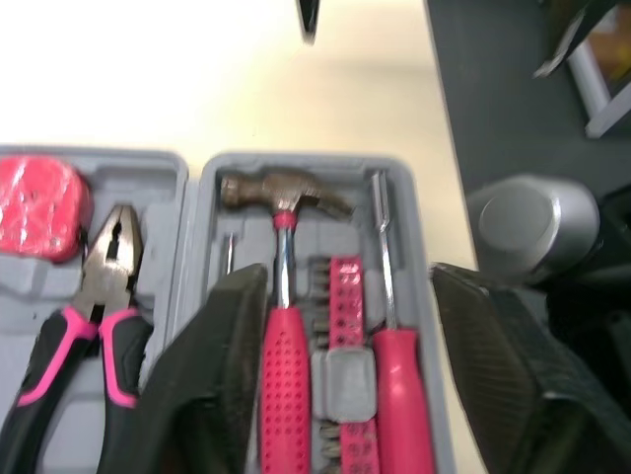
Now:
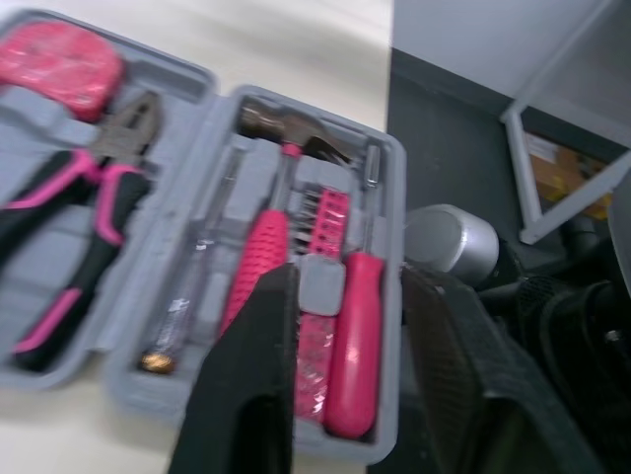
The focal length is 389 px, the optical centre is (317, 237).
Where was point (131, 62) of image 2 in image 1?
[90, 173]
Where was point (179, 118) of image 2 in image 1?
[157, 226]
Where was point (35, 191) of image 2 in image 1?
[39, 374]
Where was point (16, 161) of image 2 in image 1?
[15, 336]
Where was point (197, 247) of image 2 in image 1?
hidden
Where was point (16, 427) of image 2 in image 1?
out of view
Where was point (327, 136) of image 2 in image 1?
[319, 186]
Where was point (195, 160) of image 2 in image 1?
[185, 276]
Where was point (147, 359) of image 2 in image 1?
out of view
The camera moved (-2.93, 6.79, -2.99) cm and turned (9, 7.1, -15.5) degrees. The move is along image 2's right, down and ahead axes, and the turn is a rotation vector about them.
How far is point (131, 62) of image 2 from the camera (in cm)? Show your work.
Match in image 1: (90, 173)
Lens distortion: small
Without the rotation = (90, 173) rotated by (-9, -7.1, 15.5) degrees = (47, 163)
Shift in y = 163 − 62 = 101 px
Pixels from centre = 163 − 237 = -74 px
Depth = (focal length × move down − pixels from centre × move ahead) / shift = (389 × 6.79 − (-74) × (-2.99)) / 101 = (2641.31 − 221.26) / 101 = 2420.05 / 101 = 24.0 cm
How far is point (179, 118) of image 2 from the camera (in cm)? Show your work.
Match in image 1: (157, 226)
Lens distortion: small
Without the rotation = (157, 226) rotated by (-9, -7.1, 15.5) degrees = (99, 236)
Shift in y = 236 − 118 = 118 px
Pixels from centre = 236 − 237 = -1 px
Depth = (focal length × move down − pixels from centre × move ahead) / shift = (389 × 6.79 − (-1) × (-2.99)) / 118 = (2641.31 − 2.99) / 118 = 2638.32 / 118 = 22.4 cm
